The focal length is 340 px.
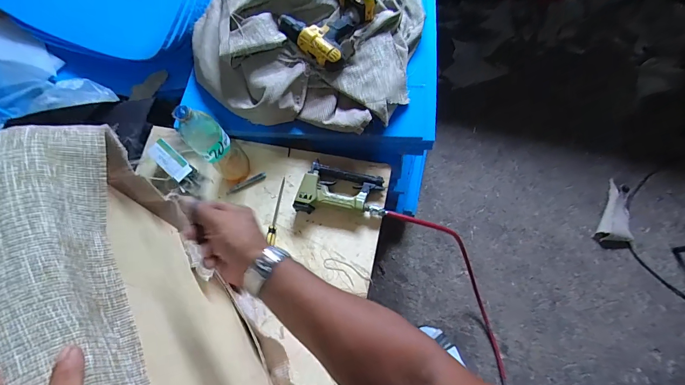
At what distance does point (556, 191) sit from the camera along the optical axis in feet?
4.045

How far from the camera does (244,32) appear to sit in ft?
2.793

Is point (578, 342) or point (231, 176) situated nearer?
point (231, 176)

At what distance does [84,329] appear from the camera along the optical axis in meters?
0.267

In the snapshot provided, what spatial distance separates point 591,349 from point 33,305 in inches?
53.18

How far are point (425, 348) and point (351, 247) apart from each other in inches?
18.88

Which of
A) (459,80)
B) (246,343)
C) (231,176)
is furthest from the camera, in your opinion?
(459,80)

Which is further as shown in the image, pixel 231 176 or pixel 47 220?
pixel 231 176

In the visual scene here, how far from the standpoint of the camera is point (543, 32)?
1.489 m

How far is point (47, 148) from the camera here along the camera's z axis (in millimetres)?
322

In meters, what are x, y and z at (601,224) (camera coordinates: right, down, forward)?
(0.898, 0.111, 1.178)

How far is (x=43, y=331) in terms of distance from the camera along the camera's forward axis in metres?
0.252

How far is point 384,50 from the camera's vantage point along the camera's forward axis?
0.861 metres

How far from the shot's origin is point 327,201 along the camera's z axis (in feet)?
2.661

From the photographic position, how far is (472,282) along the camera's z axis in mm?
1141

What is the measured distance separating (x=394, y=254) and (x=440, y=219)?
0.745 ft

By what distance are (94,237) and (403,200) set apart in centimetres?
97.3

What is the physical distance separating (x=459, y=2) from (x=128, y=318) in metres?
1.668

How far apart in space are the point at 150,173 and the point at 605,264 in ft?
4.770

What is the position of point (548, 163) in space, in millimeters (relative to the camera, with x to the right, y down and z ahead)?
(766, -107, 1262)

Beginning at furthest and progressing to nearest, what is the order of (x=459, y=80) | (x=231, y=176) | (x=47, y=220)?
(x=459, y=80), (x=231, y=176), (x=47, y=220)

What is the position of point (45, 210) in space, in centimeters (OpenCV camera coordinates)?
(-25.5, 1.5, 29.1)

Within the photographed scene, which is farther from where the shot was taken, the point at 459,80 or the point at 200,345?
the point at 459,80
